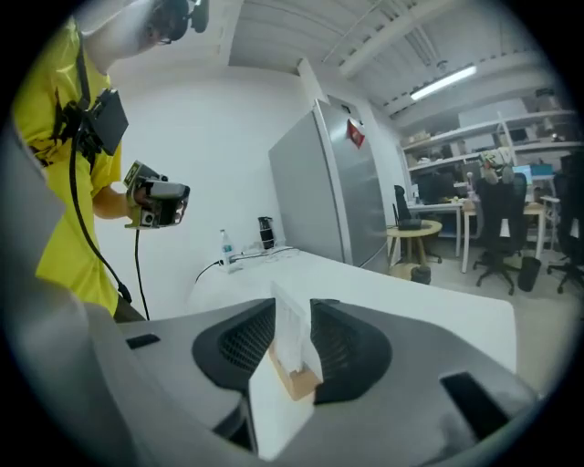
Guess how far the point at (213,245) is from the lens. 91cm
Distance of the point at (319,202) from the lens? 68cm
Is the point at (189,306) farther from the camera than the point at (307,243)? no
What's the distance to the point at (307,207) from the camera position? 77cm
what is distance of the point at (379,218) to the camera 79cm
What's the distance between the point at (189,306) and the point at (307,243)? 68cm
Tell me how far it is between the point at (379,218) and the point at (213,245). 114cm
